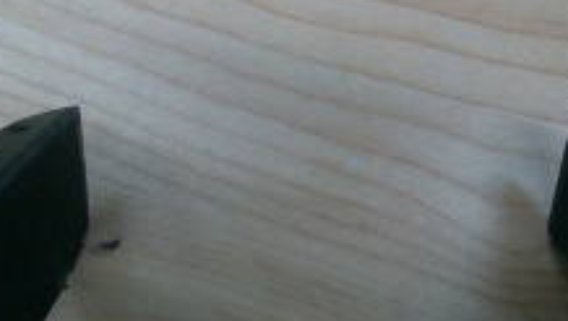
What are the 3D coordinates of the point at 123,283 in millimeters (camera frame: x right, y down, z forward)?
(-29, 22, 102)

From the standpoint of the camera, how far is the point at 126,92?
115 millimetres

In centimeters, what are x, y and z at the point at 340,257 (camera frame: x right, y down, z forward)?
(1.0, 1.7, 10.5)

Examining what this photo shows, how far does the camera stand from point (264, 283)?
10.2cm

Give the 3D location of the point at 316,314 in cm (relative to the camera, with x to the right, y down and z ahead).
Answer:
(0.6, 2.6, 10.1)

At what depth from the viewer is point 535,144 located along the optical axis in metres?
0.113

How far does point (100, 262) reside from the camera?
10.3 centimetres

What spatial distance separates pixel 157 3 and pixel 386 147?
0.195ft

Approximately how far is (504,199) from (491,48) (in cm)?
3.4

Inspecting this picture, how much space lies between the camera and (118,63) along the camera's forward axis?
0.118 m

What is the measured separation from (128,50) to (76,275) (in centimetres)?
4.7

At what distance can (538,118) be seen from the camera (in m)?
0.115

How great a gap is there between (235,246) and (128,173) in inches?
1.00

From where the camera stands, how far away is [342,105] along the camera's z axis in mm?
115

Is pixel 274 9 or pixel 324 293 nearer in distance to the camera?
pixel 324 293

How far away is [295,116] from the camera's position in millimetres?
114

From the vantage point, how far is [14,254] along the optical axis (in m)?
0.070
